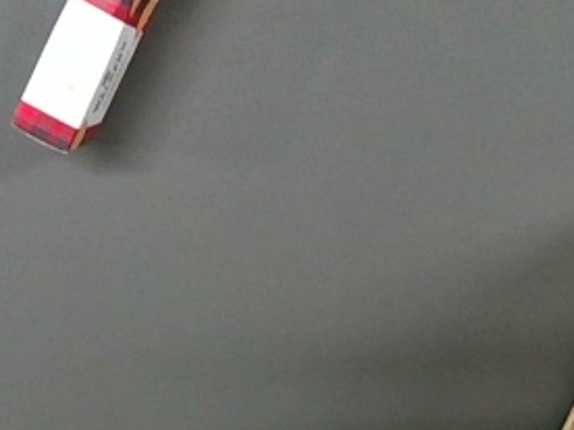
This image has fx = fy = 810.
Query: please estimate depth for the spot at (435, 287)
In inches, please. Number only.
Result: 25.9
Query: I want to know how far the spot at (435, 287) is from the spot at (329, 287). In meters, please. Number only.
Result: 0.085
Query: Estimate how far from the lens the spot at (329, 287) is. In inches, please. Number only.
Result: 25.6
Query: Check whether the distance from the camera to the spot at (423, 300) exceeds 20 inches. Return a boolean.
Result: true
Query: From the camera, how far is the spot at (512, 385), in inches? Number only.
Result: 26.6
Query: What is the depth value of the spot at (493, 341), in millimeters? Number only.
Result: 669
